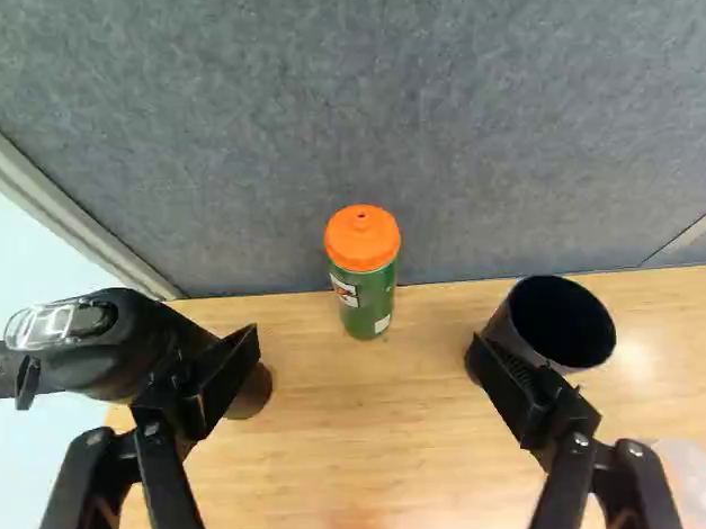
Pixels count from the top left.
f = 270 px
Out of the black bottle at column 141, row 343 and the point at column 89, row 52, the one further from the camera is the point at column 89, row 52.
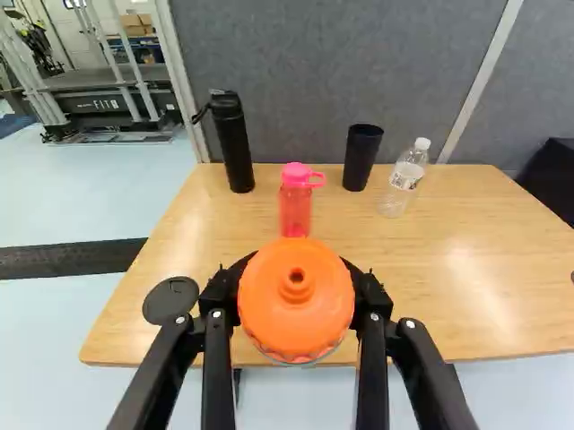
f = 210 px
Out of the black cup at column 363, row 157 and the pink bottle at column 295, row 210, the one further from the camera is the black cup.
